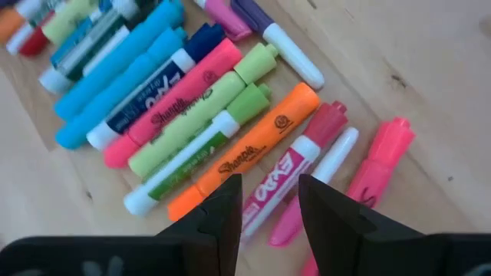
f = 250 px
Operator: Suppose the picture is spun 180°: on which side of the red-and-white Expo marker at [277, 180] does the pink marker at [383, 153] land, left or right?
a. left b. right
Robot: a
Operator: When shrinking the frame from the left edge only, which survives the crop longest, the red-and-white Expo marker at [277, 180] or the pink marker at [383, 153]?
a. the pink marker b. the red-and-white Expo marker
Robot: a
